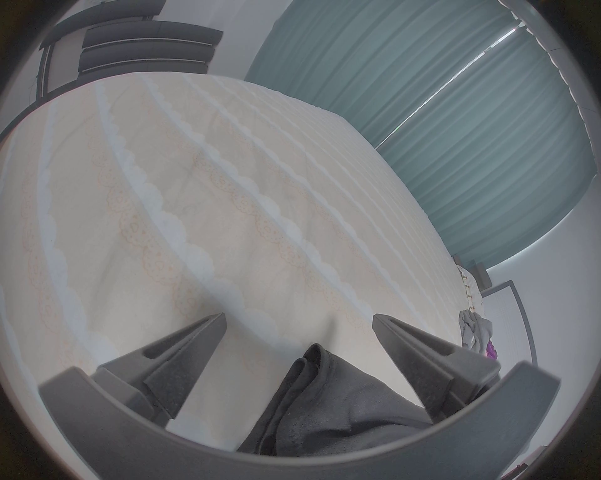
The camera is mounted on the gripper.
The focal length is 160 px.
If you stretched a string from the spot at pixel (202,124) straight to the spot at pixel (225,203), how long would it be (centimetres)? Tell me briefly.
Close to 12.7 centimeters.
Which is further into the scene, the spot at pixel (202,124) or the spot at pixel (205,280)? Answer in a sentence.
The spot at pixel (202,124) is the more distant one.
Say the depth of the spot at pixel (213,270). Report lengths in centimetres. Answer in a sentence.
Its depth is about 9.5 centimeters.
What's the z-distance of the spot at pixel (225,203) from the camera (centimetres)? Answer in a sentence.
I'd say 12.3 centimeters.
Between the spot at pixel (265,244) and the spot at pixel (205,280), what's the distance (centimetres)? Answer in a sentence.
The distance is about 5.3 centimeters.
